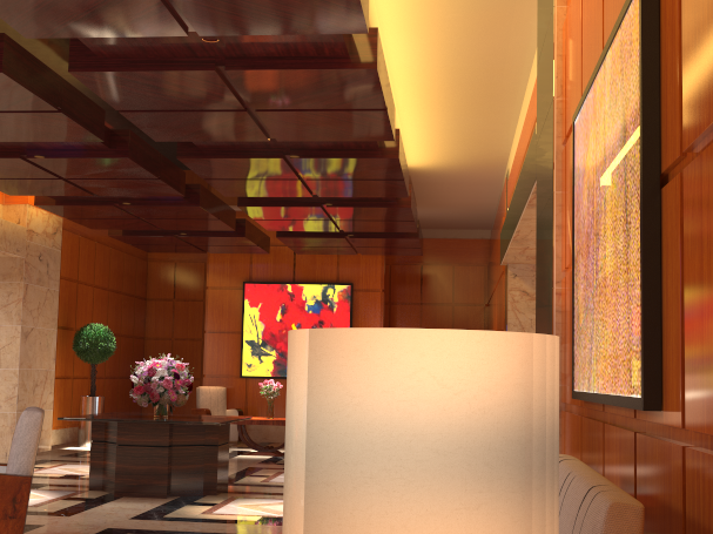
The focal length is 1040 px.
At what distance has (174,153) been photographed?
14.1m

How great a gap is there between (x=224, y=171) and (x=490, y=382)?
976 centimetres

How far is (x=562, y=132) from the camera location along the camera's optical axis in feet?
21.5

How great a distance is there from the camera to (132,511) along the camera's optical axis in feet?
29.4

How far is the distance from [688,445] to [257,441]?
52.3 ft

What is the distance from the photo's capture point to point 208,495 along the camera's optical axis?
10.2m

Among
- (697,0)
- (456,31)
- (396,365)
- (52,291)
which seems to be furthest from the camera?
(52,291)

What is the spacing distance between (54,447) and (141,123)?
342 inches

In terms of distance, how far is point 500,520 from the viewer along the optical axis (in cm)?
113

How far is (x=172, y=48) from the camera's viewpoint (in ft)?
22.9

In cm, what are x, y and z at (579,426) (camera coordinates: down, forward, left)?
(83, 544, -116)

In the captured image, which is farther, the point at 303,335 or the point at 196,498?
the point at 196,498

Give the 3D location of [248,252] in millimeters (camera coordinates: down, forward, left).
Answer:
(-243, 17886, 1863)

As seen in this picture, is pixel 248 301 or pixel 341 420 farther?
pixel 248 301

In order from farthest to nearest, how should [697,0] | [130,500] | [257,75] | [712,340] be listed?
[130,500], [257,75], [697,0], [712,340]

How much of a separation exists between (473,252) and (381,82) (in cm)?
1354

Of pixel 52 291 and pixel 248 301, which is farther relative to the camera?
pixel 248 301

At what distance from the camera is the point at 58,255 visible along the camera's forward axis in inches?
613

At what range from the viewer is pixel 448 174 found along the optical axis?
50.0ft

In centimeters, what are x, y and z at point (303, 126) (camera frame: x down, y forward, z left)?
(-118, 868, 44)

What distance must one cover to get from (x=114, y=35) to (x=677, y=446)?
15.0ft

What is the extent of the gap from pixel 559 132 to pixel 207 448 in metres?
5.37

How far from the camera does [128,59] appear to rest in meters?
7.20
